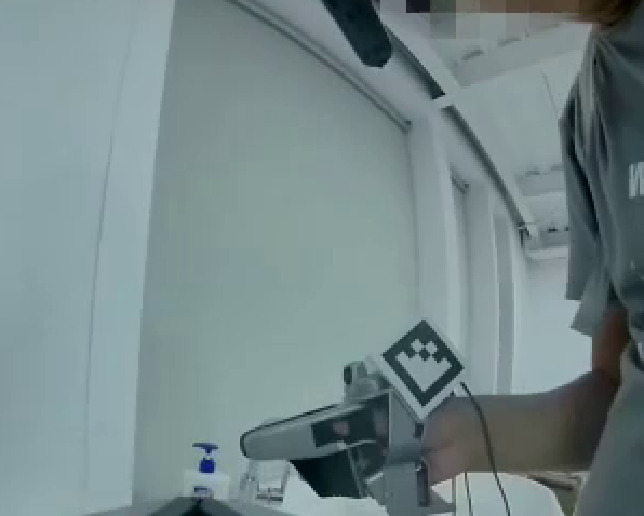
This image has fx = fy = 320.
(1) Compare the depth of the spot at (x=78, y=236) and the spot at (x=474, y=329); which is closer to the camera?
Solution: the spot at (x=78, y=236)
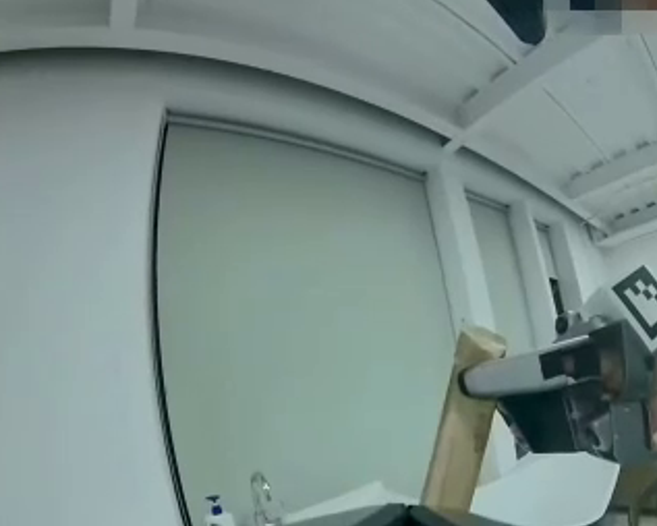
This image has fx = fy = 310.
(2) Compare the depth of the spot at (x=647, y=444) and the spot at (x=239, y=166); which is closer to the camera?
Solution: the spot at (x=647, y=444)
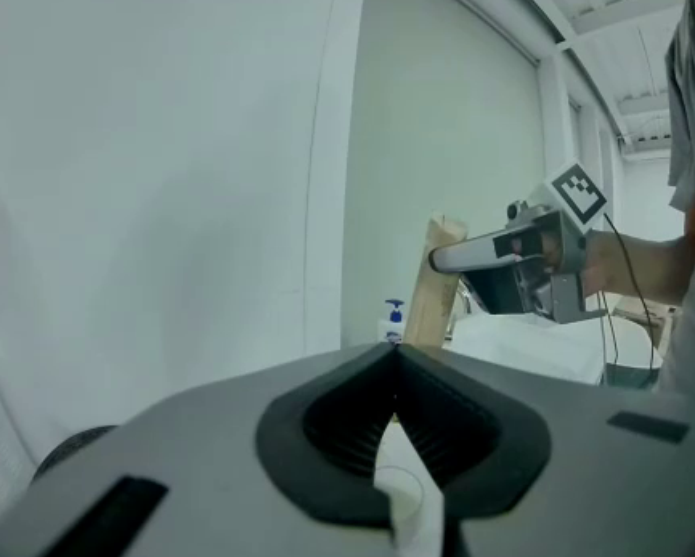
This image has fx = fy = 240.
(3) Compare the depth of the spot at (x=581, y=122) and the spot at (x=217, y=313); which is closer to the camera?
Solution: the spot at (x=217, y=313)
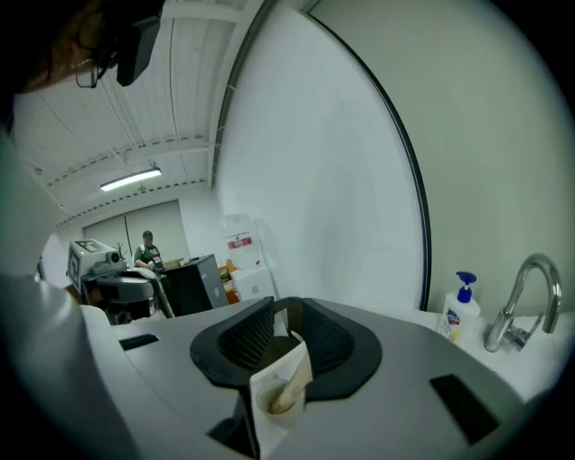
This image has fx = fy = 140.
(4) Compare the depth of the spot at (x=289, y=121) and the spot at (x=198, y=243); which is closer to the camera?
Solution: the spot at (x=289, y=121)
